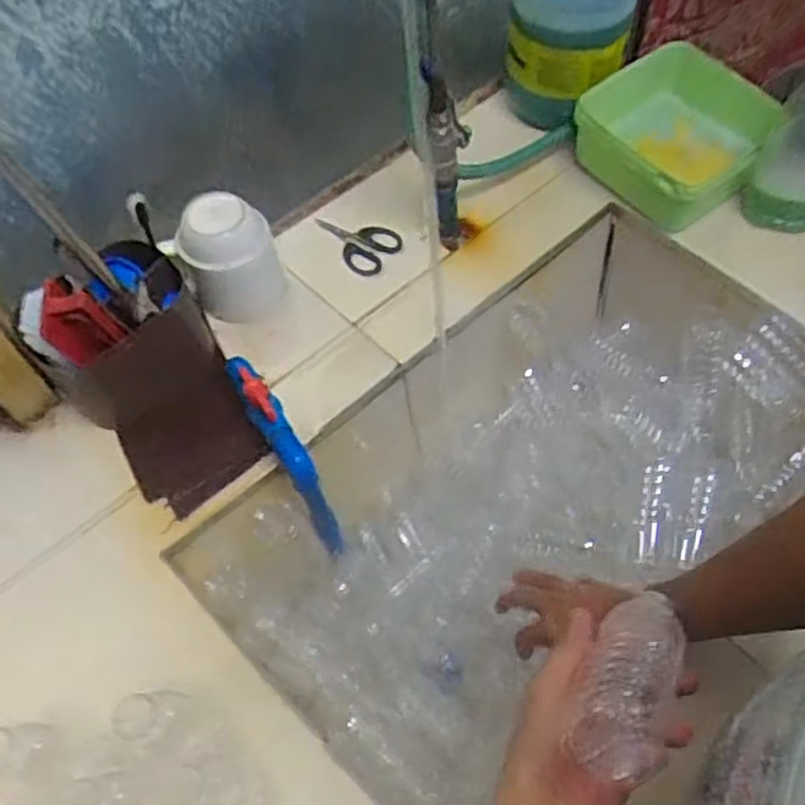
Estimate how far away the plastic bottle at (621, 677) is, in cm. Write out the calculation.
Edge pixels: (653, 590), (608, 781)
True size: about 12.4 cm
Apparent size = sqrt((653 - 608)^2 + (781 - 590)^2) = 196 px
Focal length: about 760 px
Depth = focal length * true size / apparent size = 760 * 12.4 / 196 = 48.1 cm
